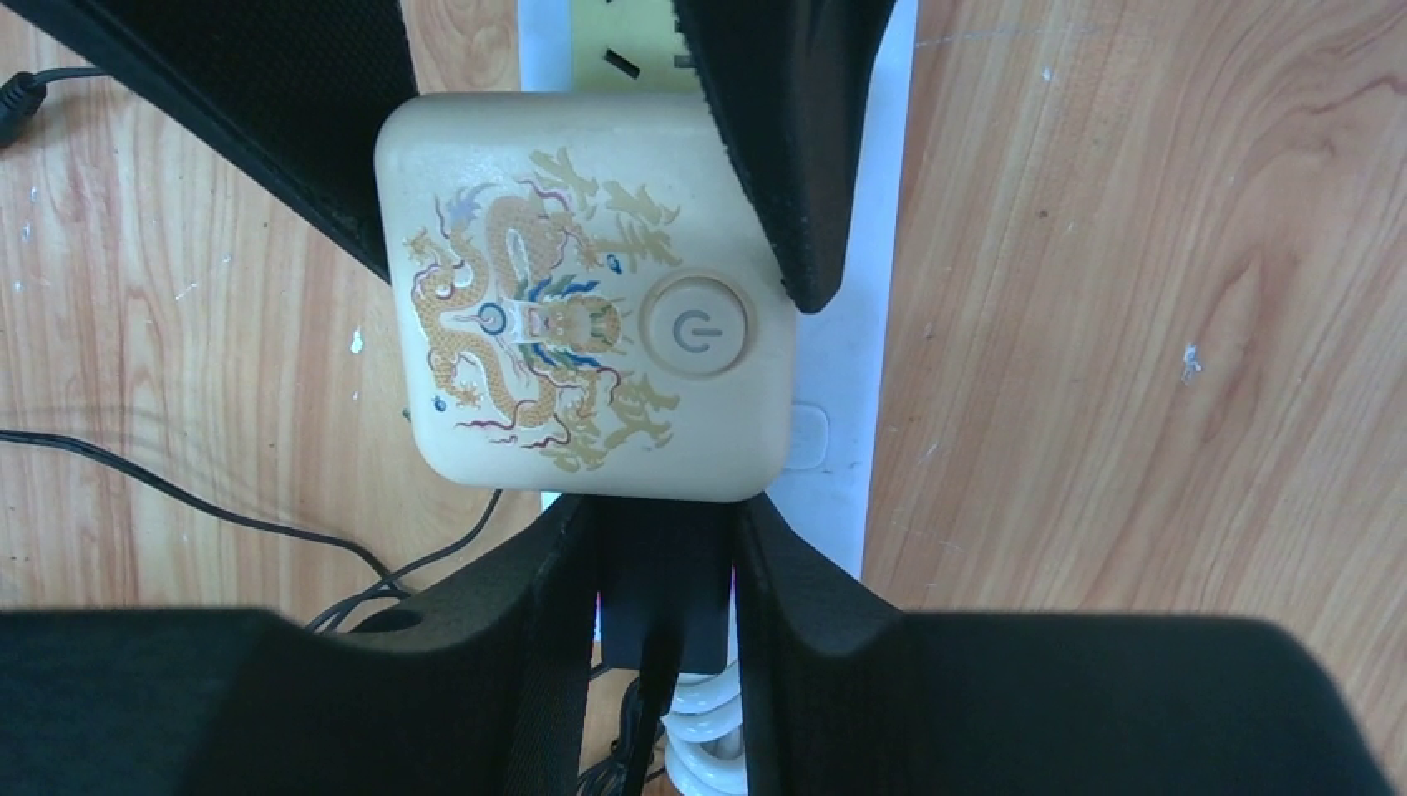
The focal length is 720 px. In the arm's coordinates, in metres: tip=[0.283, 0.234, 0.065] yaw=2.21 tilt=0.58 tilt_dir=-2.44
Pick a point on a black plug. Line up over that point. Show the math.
Black plug: pixel (664, 581)
Going straight down, the gripper lands at: (668, 487)
Error right in the picture ≈ 0.001 m
Error up in the picture ≈ -0.008 m
Picture right, in the arm's axes = (cos(yaw), sin(yaw)) = (cos(2.21), sin(2.21)) = (-0.597, 0.803)
Picture up, in the arm's axes = (-sin(yaw), cos(yaw)) = (-0.803, -0.597)
Move = error right · picture right + error up · picture up = 0.001 · (-0.597, 0.803) + (-0.008) · (-0.803, -0.597) = (0.006, 0.006) m
Target = tip + move = (0.283, 0.234) + (0.006, 0.006) = (0.289, 0.240) m
Distance to move = √(0.006² + 0.006²) = 0.008 m
Lined up already (within 0.02 m)? 0.008 < 0.02, so yes
